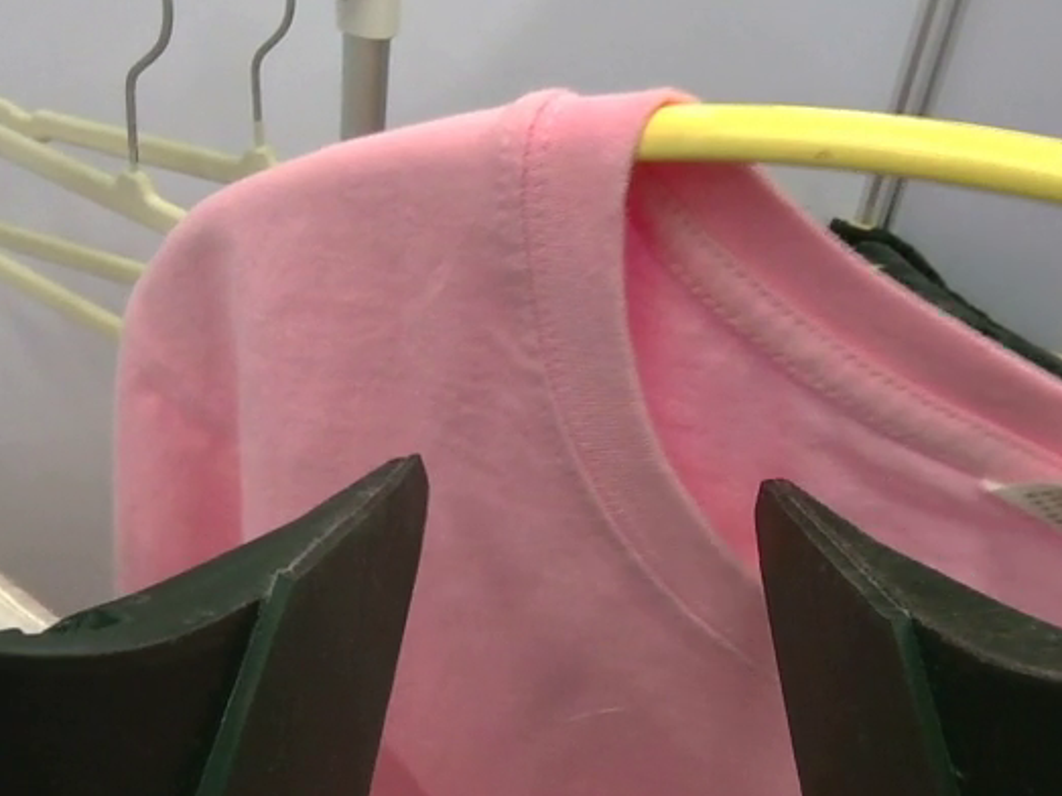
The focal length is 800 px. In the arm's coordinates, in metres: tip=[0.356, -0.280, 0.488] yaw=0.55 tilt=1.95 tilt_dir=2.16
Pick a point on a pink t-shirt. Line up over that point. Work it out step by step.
Pink t-shirt: at (606, 342)
Where the gripper would land: (589, 487)
Error right in the image ≈ -0.001 m
Error up in the image ≈ -0.001 m
Image right, in the arm's axes = (cos(yaw), sin(yaw)) = (cos(0.55), sin(0.55)) = (0.853, 0.523)
Image up, in the arm's axes = (-sin(yaw), cos(yaw)) = (-0.523, 0.853)
Move = error right · image right + error up · image up = -0.001 · (0.853, 0.523) + (-0.001) · (-0.523, 0.853) = (0.000, -0.001) m
New position = tip + move = (0.356, -0.280) + (0.000, -0.001) = (0.356, -0.281) m
Length of the move = √(0.000² + (-0.001)²) = 0.001 m
Lined up to begin with (within 0.02 m)? 0.001 < 0.02, so yes
